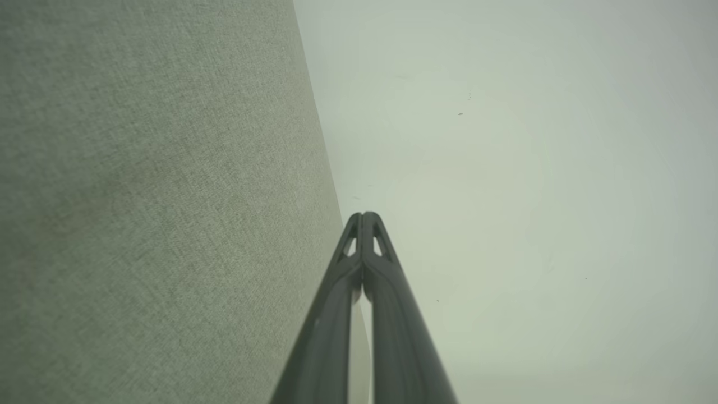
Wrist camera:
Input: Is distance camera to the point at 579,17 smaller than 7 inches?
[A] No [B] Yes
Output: A
